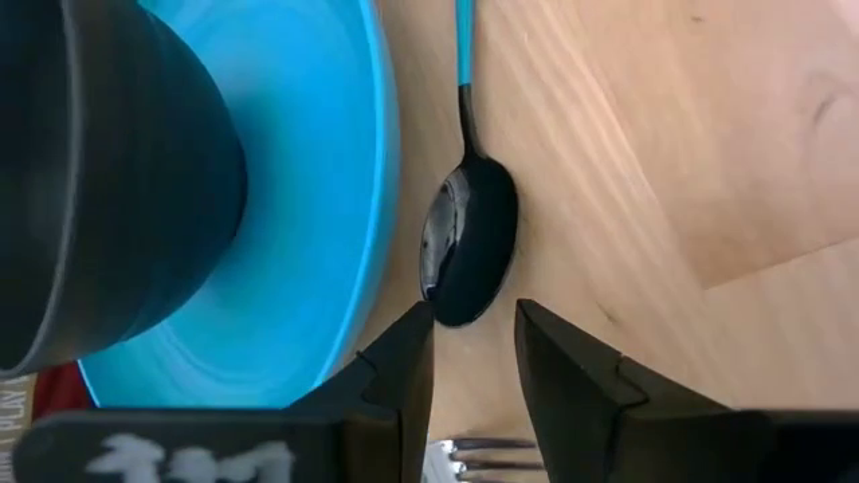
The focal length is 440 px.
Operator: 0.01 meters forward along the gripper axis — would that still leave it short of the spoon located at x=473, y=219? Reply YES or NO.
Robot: YES
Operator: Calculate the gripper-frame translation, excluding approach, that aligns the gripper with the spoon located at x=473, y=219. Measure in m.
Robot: right by 0.001; up by 0.019
